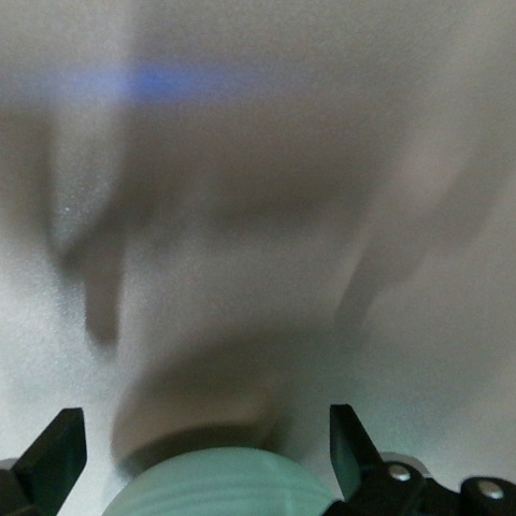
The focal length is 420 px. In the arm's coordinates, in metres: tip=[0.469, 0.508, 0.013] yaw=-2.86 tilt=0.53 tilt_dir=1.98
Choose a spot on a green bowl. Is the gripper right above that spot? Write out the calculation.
Green bowl: at (223, 484)
Spot straight below the gripper: (208, 383)
Offset right in the picture: about 0.004 m
Offset up in the picture: about -0.016 m
Picture right, in the arm's axes = (cos(yaw), sin(yaw)) = (cos(-2.86), sin(-2.86)) = (-0.961, -0.278)
Picture up, in the arm's axes = (-sin(yaw), cos(yaw)) = (0.278, -0.961)
Move = offset right * picture right + offset up * picture up = 0.004 * (-0.961, -0.278) + (-0.016) * (0.278, -0.961) = (-0.008, 0.014) m
Target = tip + move = (0.469, 0.508) + (-0.008, 0.014) = (0.461, 0.522) m
Distance to move = sqrt((-0.008)^2 + 0.014^2) = 0.016 m
Lined up (within 0.02 m)? 0.016 < 0.02, so yes
